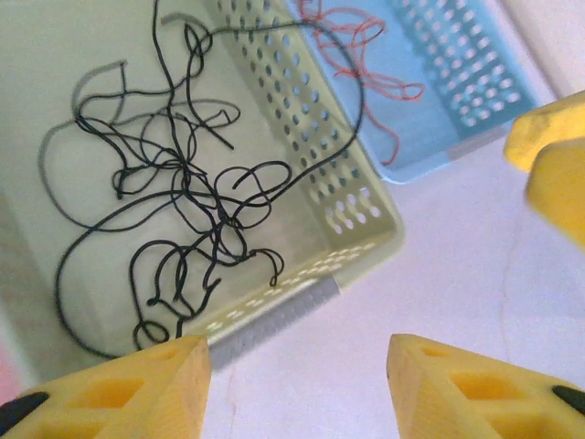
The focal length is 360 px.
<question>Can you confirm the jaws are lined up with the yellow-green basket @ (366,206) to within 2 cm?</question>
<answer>no</answer>
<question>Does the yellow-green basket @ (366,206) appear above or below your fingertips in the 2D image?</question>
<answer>above</answer>
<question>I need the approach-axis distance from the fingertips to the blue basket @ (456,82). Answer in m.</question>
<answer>0.327</answer>
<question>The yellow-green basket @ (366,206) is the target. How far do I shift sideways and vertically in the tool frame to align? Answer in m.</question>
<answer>0.048 to the right, then 0.026 down</answer>
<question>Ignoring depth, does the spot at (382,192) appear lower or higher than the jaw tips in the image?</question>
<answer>higher</answer>
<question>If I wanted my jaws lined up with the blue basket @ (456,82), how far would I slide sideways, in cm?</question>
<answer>16.6 to the right</answer>
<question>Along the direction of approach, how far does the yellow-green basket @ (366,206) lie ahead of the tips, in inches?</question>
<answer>6.1</answer>
